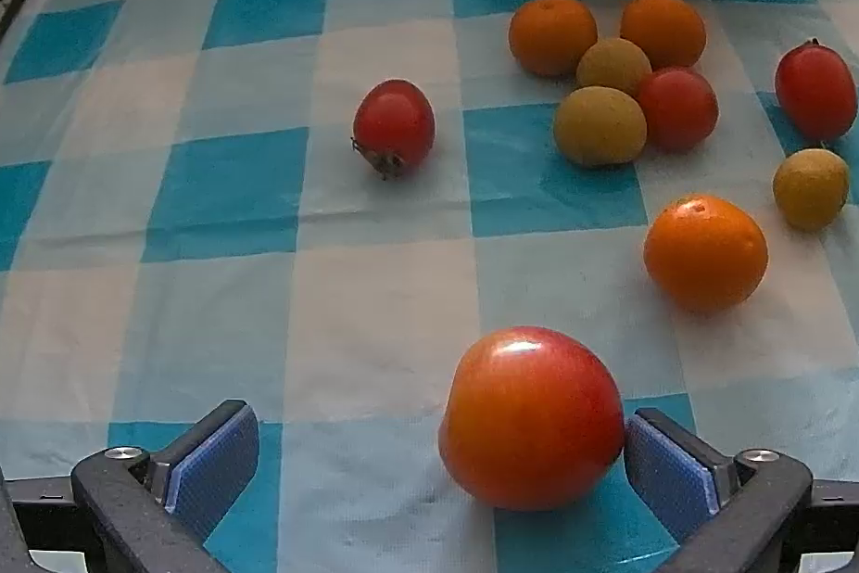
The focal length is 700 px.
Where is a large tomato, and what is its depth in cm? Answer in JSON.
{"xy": [531, 418], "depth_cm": 14.1}
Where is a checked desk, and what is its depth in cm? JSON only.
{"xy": [281, 282], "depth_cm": 21.2}
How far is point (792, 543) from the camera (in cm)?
8.9
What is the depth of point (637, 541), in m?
0.159
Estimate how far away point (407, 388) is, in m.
0.189
